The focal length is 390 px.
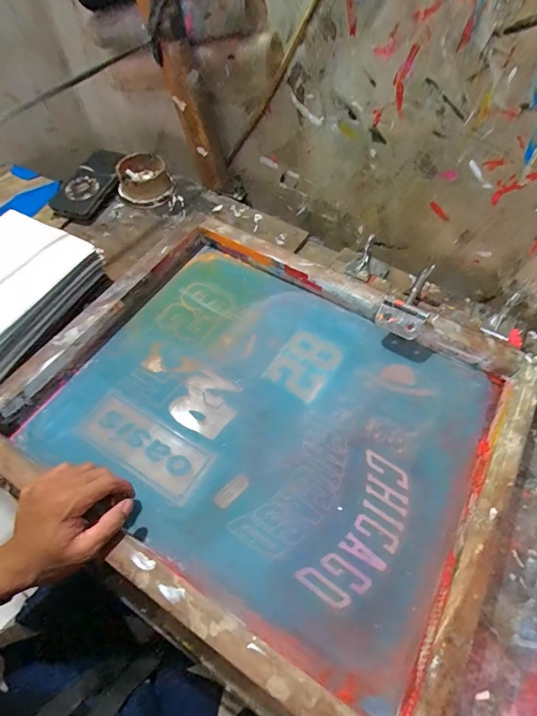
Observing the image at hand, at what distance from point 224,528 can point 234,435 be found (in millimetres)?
106

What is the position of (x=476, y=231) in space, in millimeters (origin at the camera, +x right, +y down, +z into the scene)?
(293, -179, 553)

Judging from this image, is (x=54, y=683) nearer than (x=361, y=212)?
Yes

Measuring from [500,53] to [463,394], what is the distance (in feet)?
1.229

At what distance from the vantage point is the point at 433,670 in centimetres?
32.8

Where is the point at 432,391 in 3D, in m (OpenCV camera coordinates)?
(0.215, 0.044, 0.512)

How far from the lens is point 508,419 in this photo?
0.454m

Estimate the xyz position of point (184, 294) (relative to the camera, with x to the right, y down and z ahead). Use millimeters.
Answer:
(-130, -98, 606)

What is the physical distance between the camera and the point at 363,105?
51.6cm

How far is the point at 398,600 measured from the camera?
0.386 metres

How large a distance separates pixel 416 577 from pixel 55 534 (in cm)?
34.8

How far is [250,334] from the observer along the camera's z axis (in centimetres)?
56.3

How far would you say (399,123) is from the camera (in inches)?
20.01

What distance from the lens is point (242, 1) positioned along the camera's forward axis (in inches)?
19.54

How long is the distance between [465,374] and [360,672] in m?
0.359

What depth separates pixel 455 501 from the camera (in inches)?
17.22

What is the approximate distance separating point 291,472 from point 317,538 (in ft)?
0.244

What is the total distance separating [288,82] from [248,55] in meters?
0.064

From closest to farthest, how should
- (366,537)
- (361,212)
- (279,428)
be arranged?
(366,537)
(279,428)
(361,212)

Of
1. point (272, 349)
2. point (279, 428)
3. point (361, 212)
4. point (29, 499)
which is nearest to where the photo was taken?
point (29, 499)

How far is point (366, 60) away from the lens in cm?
47.8

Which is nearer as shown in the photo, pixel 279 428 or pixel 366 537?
pixel 366 537
